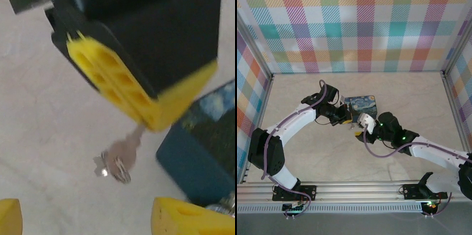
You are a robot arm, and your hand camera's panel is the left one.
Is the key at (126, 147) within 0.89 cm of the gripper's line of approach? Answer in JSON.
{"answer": false}
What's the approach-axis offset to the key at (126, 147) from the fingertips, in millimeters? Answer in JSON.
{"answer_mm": 44}
